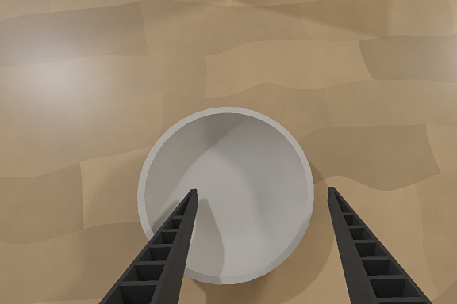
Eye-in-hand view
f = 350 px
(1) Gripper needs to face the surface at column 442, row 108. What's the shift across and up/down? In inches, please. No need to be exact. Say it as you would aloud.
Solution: Four inches to the right, then one inch up.
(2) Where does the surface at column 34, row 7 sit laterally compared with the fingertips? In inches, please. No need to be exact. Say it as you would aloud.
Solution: Five inches to the left.
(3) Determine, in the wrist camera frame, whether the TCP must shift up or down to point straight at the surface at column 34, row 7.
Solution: Up.
